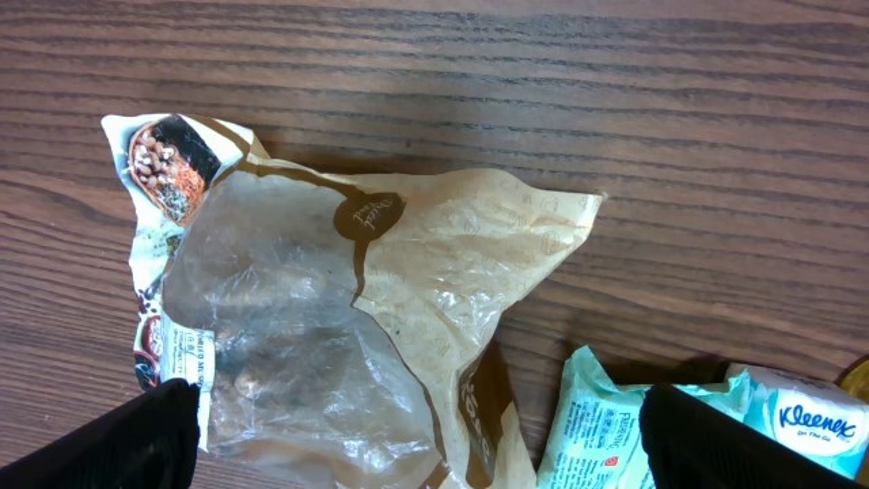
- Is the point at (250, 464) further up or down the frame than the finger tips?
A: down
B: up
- A
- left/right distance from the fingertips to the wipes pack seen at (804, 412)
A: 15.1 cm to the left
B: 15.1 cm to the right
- B
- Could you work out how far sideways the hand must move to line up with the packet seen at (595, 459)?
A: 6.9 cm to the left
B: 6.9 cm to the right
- B
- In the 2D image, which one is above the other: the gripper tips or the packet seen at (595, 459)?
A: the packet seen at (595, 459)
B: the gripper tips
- B
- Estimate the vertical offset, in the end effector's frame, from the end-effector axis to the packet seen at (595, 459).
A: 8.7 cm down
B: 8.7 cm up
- A
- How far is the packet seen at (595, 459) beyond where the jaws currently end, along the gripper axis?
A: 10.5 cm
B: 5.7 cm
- B
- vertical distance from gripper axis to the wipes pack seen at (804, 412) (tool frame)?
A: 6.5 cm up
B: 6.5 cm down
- B
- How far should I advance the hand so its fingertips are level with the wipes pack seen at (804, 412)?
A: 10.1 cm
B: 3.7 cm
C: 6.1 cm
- C
